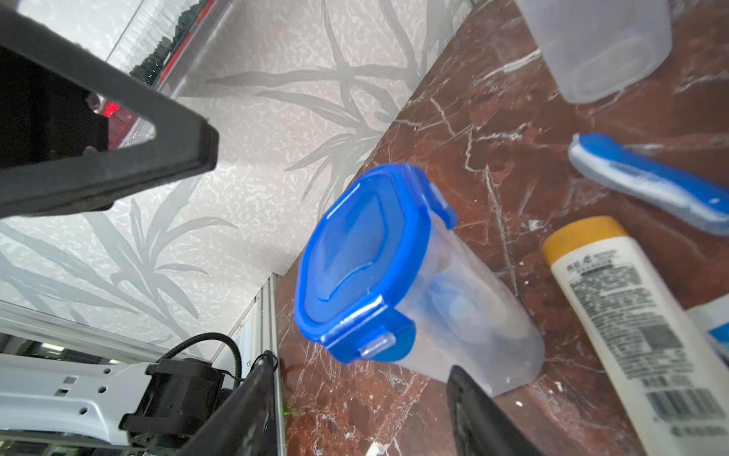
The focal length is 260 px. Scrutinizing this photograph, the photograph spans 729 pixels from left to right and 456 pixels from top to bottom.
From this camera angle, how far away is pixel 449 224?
107 mm

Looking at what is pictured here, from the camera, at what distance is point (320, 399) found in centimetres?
29.8

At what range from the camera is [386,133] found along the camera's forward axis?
519 mm

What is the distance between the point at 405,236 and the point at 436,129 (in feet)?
1.133

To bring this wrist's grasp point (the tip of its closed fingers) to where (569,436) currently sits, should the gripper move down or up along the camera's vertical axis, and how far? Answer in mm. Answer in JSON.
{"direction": "down", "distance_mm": 55}

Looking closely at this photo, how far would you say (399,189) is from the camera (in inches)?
4.32

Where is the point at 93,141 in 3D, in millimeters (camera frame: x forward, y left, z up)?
(112, 115, 36)

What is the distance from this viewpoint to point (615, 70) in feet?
0.648

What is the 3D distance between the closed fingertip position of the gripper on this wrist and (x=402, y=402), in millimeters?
160

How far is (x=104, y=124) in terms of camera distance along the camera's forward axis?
0.118 m

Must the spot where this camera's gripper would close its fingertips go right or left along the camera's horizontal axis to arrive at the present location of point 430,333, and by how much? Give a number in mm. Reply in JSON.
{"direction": "right", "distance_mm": 32}

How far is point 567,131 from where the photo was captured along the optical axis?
0.745 ft

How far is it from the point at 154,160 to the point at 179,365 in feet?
1.012

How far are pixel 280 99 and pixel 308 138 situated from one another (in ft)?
0.288

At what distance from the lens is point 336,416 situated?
0.881ft

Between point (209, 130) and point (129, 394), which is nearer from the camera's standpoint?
point (209, 130)

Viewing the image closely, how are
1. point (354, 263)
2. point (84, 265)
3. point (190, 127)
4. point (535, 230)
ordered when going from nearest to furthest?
point (190, 127), point (354, 263), point (535, 230), point (84, 265)

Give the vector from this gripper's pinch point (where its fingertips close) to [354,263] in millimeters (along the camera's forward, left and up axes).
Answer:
(15, 1, 37)

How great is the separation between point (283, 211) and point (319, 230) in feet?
1.518

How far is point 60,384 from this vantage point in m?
0.255

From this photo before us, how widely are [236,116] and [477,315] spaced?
1.741 feet

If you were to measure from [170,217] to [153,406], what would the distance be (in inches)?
14.16

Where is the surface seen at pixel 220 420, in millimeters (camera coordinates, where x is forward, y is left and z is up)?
(68, 36, -47)

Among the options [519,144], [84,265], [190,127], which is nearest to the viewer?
[190,127]

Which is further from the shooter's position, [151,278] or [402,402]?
[151,278]

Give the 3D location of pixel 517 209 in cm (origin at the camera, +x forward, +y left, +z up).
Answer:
(22.7, -14.3, 1.7)

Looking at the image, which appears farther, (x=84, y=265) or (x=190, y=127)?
(x=84, y=265)
